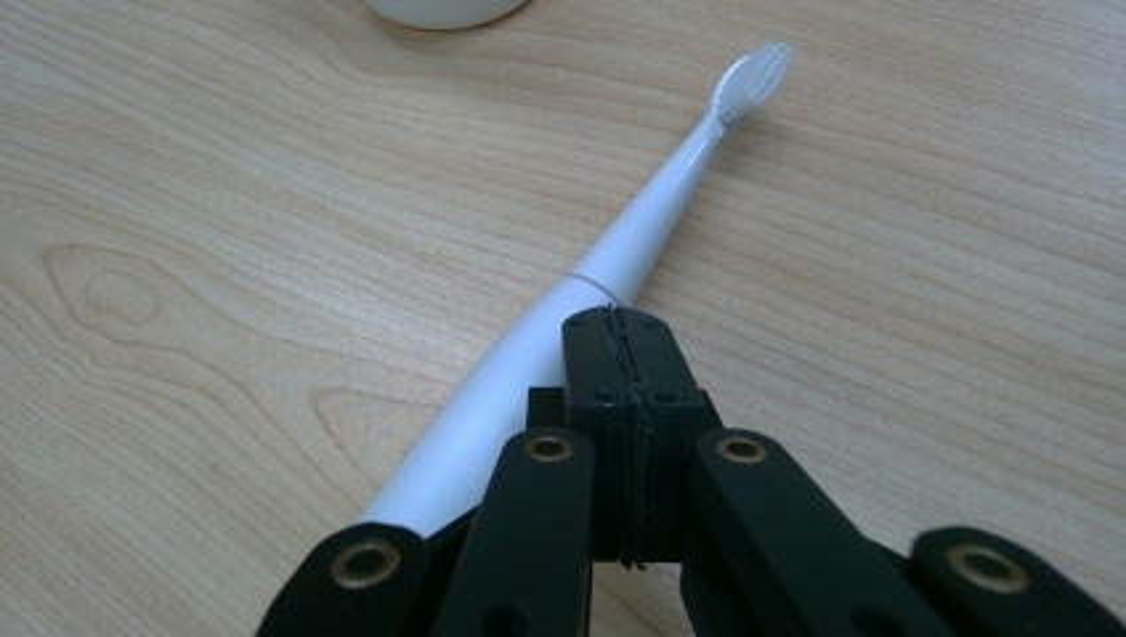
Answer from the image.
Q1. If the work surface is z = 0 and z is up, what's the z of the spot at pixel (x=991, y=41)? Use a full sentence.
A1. Measured up from the work surface, the spot at pixel (x=991, y=41) is at 0.000 m.

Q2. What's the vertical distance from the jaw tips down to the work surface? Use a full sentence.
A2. The tool tip's height over the work surface is 0.019 m.

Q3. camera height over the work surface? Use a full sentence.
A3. The camera is 0.123 m above the work surface.

